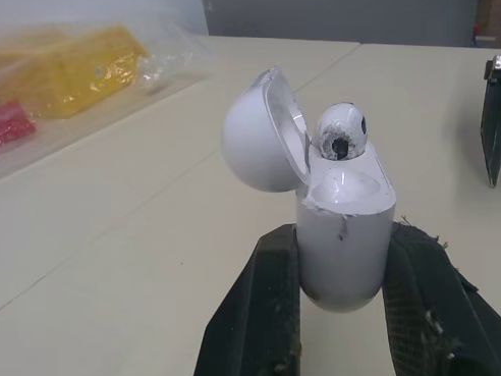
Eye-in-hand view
- Measure the width of the white plastic earbud at x=341, y=131 from the image. Use m. Round it.
= 0.01
- Width across the lid, please. Use m. Round it.
= 0.02
